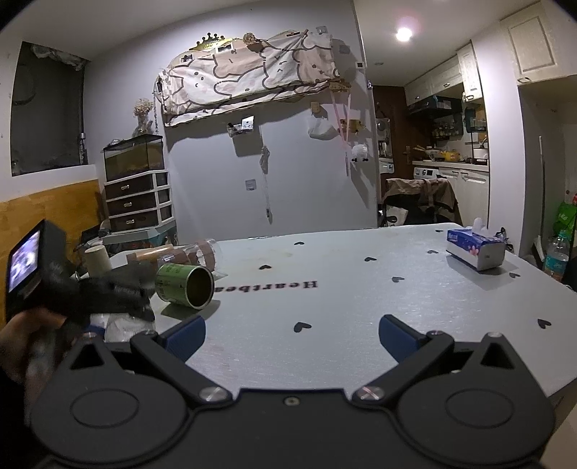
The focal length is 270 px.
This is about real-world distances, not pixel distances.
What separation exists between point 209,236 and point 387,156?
2732 mm

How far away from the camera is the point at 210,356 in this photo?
0.316 meters

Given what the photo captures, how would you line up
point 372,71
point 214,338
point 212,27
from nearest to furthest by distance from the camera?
point 214,338, point 212,27, point 372,71

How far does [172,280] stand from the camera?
415 mm

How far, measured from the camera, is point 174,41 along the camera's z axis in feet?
3.601

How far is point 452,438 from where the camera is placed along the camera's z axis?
0.124ft

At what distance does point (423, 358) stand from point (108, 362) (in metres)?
0.095

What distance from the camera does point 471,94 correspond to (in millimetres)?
1575

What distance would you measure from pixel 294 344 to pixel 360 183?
117.8 centimetres

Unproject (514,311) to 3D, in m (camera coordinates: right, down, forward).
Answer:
(0.340, 0.094, 0.302)

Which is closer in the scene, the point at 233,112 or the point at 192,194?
the point at 233,112

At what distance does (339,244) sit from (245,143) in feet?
2.929

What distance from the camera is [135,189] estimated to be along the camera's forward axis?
116.9 cm

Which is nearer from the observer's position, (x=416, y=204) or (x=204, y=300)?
(x=204, y=300)

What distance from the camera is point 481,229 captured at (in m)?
0.465

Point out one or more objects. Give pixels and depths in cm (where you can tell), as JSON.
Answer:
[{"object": "tissue box", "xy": [476, 249], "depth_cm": 43.6}, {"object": "goblet", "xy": [119, 325]}]

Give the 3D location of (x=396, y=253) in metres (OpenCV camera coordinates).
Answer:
(0.238, 0.007, 0.598)

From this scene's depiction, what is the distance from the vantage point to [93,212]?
4.315 ft
